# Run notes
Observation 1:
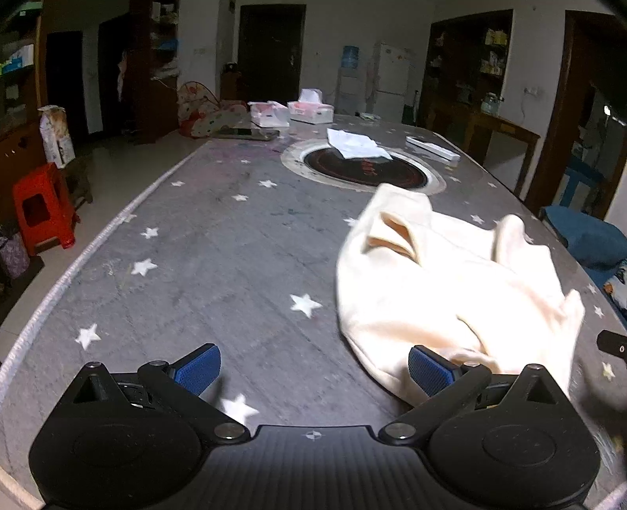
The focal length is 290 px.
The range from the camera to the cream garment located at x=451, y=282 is 23.4 centimeters.
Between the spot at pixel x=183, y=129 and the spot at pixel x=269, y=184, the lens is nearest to the spot at pixel x=269, y=184.
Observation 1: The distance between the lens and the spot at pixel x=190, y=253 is 27.1 centimeters.
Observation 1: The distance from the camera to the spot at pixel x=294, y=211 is 35.2 centimeters.
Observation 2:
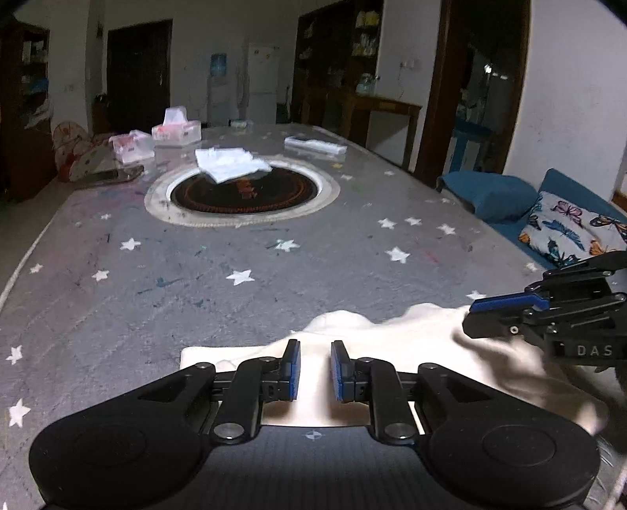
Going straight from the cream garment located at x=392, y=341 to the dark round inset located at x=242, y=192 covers 33.9 centimeters.
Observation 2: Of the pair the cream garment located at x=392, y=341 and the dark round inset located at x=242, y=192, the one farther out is the dark round inset.
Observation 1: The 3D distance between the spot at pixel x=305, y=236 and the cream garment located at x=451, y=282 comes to 15.3 centimeters.
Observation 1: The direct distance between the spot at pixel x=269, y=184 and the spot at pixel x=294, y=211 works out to 9.2 centimeters.
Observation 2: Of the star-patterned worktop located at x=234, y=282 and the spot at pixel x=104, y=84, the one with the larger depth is the spot at pixel x=104, y=84.
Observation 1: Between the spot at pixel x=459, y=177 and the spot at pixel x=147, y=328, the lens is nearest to the spot at pixel x=147, y=328.
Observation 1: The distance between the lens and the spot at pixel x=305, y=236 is 30.8 centimeters.
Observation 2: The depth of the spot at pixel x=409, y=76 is 224.5 centimeters.
